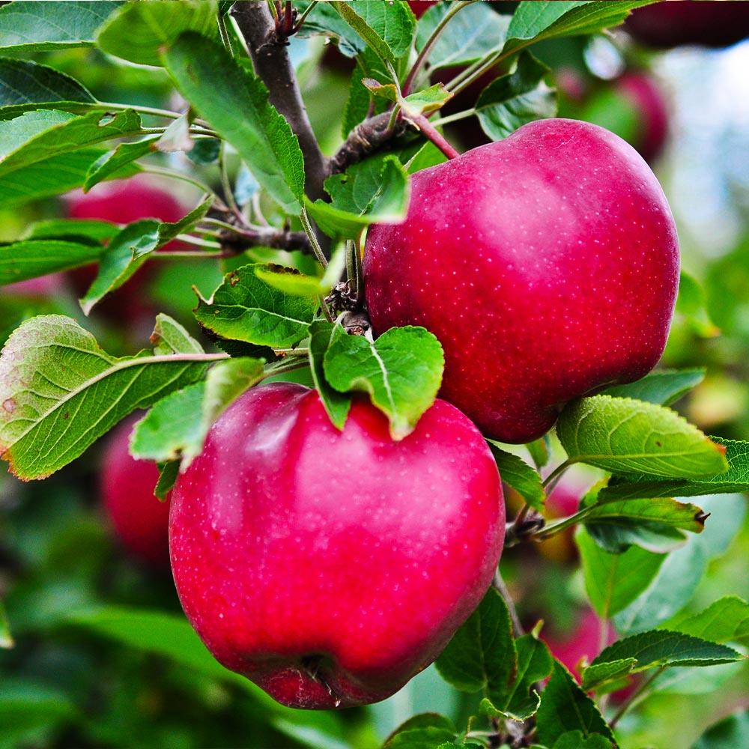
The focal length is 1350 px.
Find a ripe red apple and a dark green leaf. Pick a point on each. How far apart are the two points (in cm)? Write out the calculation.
Ripe red apple: at (333, 544), depth ≈ 30.2 cm
Dark green leaf: at (636, 439), depth ≈ 32.8 cm
Offset across the image ≈ 7.6 cm
Depth offset = 32.8 − 30.2 = 2.6 cm
Straight-line distance = √(offset across the image² + depth offset²) = √(7.6² + 2.6²) = 8.0 cm
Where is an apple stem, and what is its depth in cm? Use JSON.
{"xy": [434, 135], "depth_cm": 34.5}
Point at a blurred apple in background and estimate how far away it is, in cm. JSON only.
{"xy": [134, 499], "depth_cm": 63.4}
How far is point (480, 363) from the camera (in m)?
0.335
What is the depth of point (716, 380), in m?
0.761
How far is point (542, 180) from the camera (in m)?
0.330
